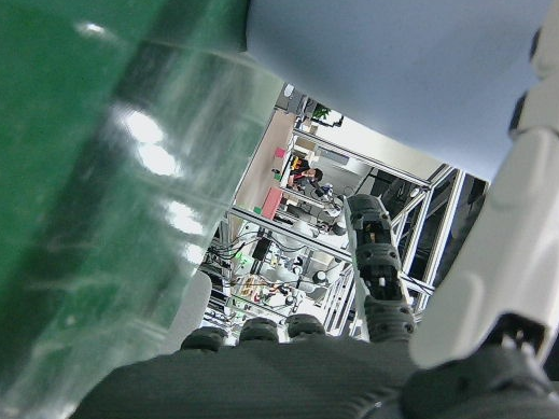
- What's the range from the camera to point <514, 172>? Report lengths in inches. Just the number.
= 3.2
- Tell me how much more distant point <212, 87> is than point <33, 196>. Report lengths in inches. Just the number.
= 2.8
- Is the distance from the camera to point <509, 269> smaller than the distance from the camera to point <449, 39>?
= Yes.
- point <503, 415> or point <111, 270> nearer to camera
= point <503, 415>
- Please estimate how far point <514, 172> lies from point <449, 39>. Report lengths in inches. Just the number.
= 2.6
